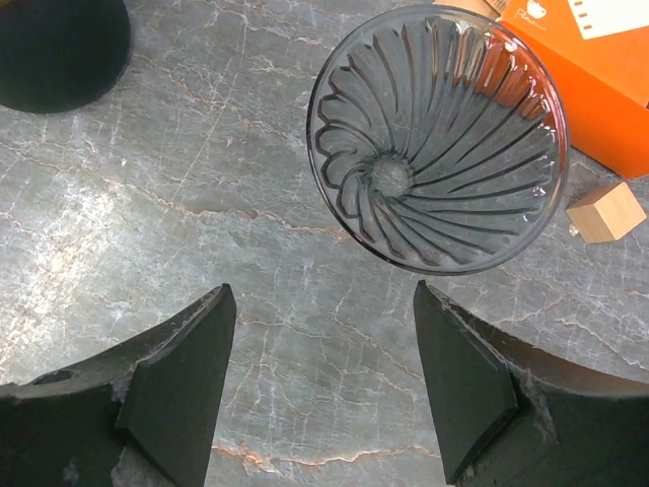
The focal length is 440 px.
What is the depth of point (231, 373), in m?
0.236
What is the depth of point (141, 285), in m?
0.233
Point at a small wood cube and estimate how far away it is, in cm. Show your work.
Pixel: (606, 213)
Edge pixels: (592, 192), (621, 236)
Size in pixels = √((621 - 592)² + (236 - 192)²) = 53 px
Physical size ≈ 3.0 cm
Depth = focal length × physical size / size in pixels = 440 × 3.0 / 53 = 24.9 cm
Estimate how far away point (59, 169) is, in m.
0.231
